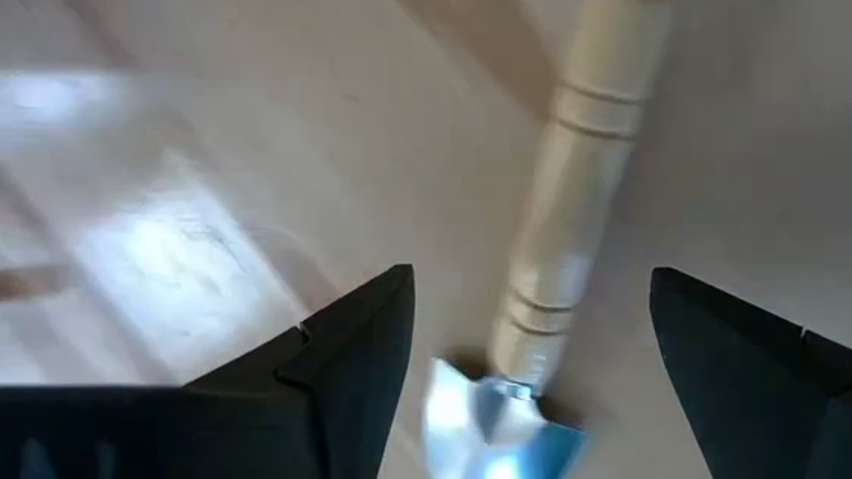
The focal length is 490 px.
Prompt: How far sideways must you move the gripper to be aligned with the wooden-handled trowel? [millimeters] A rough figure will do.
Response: left 9 mm

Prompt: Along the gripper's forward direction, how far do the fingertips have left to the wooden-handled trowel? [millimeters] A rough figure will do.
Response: 18 mm

